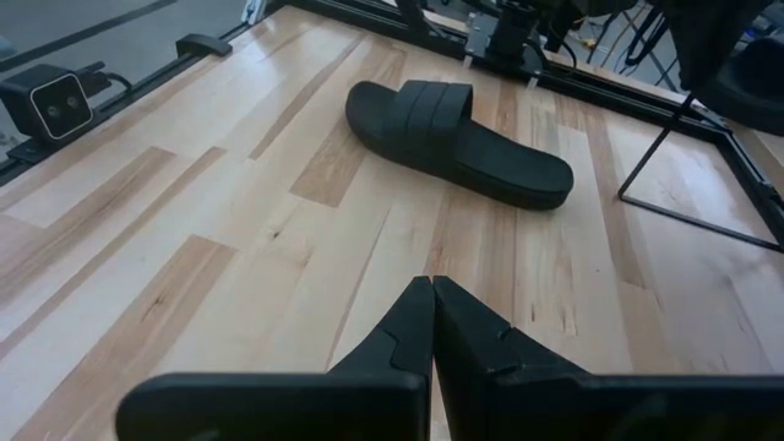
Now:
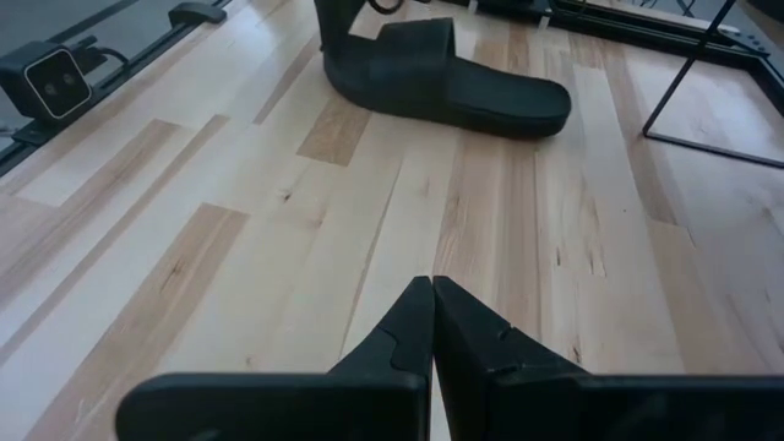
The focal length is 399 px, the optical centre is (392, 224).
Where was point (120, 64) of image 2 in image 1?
[123, 89]
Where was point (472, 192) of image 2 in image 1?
[454, 243]
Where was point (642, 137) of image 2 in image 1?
[617, 200]
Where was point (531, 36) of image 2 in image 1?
[520, 94]
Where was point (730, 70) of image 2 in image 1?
[700, 142]
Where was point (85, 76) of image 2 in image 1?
[88, 100]
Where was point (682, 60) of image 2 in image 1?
[658, 129]
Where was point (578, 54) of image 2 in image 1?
[562, 115]
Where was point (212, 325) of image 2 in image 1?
[190, 360]
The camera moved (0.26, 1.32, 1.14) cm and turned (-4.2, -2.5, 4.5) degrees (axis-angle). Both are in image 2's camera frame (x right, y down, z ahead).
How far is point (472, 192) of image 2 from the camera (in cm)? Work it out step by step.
In image 1: (454, 243)
Lens distortion: small
With the camera's turn undone = (454, 243) rotated by (4.2, 2.5, -4.5) degrees = (472, 208)
Parallax in y = 208 - 192 = 16 px
Pixels from centre = 208 - 224 = -16 px
Depth = (focal length * move down - pixels from centre * move ahead) / parallax = (399 * 1.32 - (-16) * 1.14) / 16 = (526.68 - (-18.24)) / 16 = 544.92 / 16 = 34.1 cm
